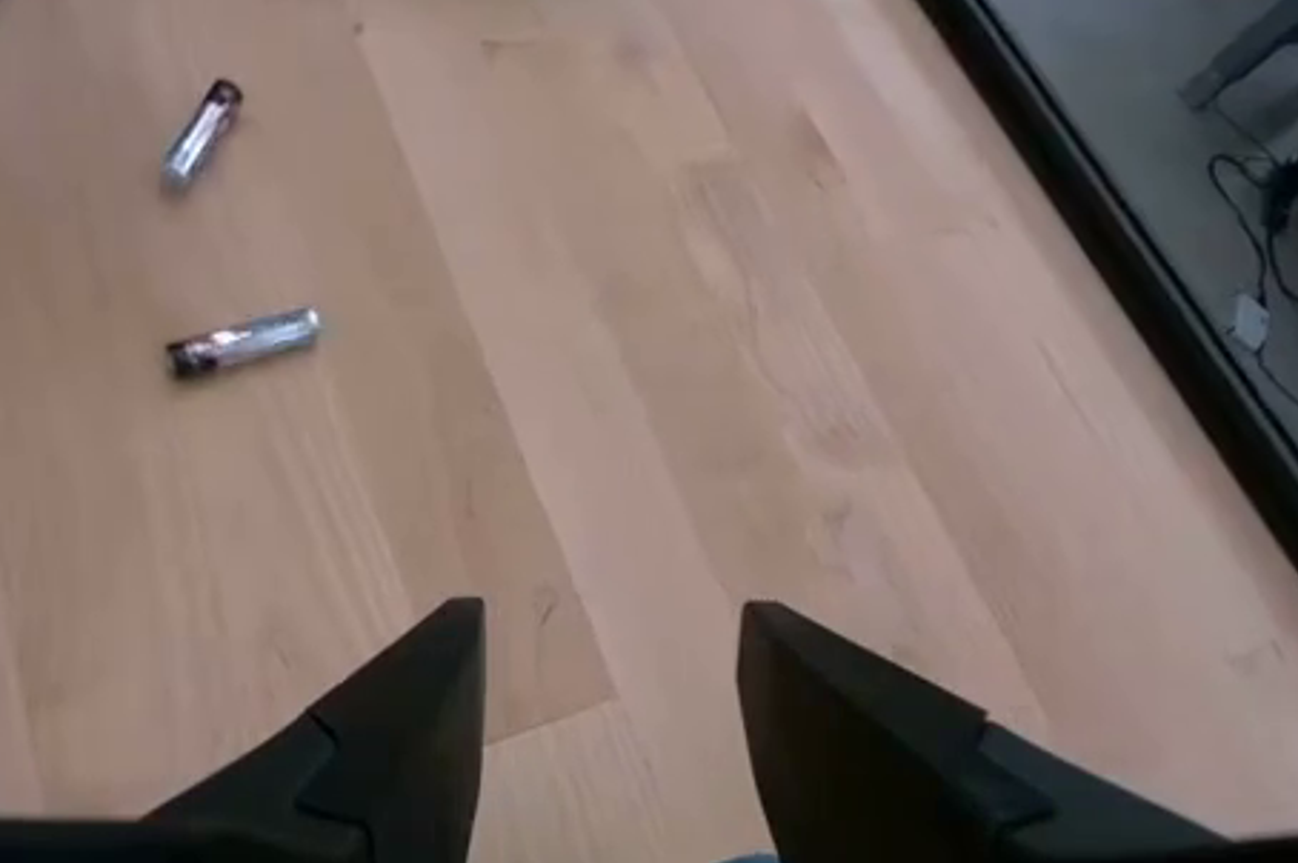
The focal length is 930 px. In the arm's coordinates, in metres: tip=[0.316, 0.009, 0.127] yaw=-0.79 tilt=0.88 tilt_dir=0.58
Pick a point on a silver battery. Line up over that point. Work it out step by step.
Silver battery: at (287, 332)
Spot straight below the gripper: (438, 809)
Offset right in the picture ~ -0.054 m
Offset up in the picture ~ 0.129 m
Picture right, in the arm's axes = (cos(yaw), sin(yaw)) = (cos(-0.79), sin(-0.79)) = (0.704, -0.710)
Picture up, in the arm's axes = (-sin(yaw), cos(yaw)) = (0.710, 0.704)
Move = offset right * picture right + offset up * picture up = -0.054 * (0.704, -0.710) + 0.129 * (0.710, 0.704) = (0.054, 0.129) m
Target = tip + move = (0.316, 0.009) + (0.054, 0.129) = (0.370, 0.138) m
Distance to move = sqrt(0.054**2 + 0.129**2) = 0.140 m
Already lined up (within 0.02 m)? 0.140 >= 0.02, so no
